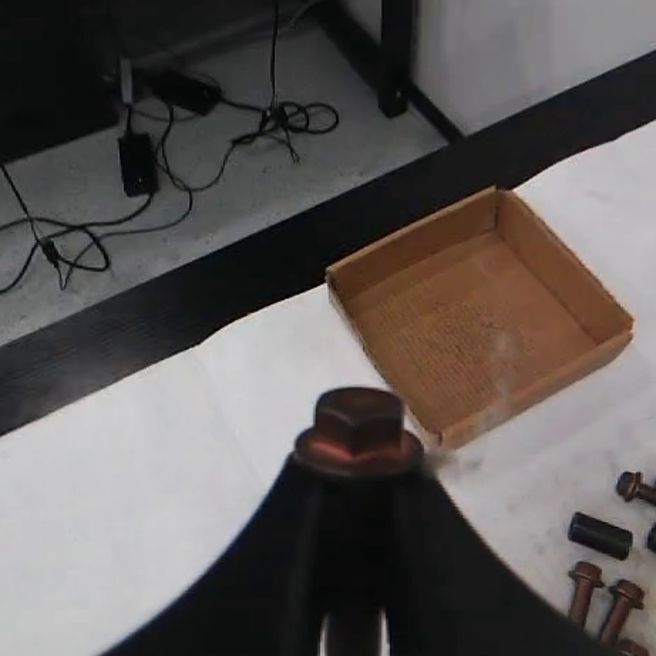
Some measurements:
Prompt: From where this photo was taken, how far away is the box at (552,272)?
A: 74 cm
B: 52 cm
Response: B

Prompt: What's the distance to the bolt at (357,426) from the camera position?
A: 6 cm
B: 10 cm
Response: B

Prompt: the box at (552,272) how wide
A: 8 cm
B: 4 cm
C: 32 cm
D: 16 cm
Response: D

